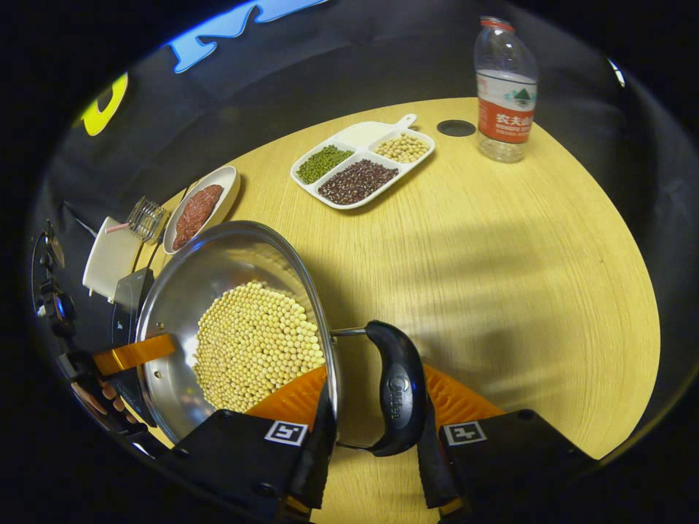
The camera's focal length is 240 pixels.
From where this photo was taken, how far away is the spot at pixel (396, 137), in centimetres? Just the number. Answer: 26.8
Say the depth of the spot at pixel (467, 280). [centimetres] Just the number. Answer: 15.9
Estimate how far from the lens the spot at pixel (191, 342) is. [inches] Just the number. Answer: 8.9
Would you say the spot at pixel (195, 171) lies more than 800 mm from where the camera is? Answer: No.
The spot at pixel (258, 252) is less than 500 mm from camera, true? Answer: Yes.
